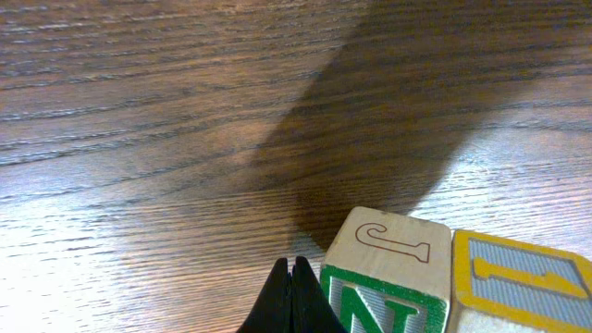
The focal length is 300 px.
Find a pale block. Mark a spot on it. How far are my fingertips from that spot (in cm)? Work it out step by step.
Where the fingertips would meet: pixel (293, 273), depth ≈ 9.5 cm
Pale block: pixel (385, 268), depth ≈ 7.6 cm
Ahead = object depth − fingertip depth = 7.6 − 9.5 = -1.9 cm
Right of the fingertips ≈ 2.3 cm
Down from the fingertips ≈ -0.8 cm
Total distance = √(ahead² + right² + down²) = √((-1.9)² + 2.3² + (-0.8)²) = 3.1 cm
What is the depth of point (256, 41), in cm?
7.5
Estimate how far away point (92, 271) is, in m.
0.091
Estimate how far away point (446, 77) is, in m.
0.088
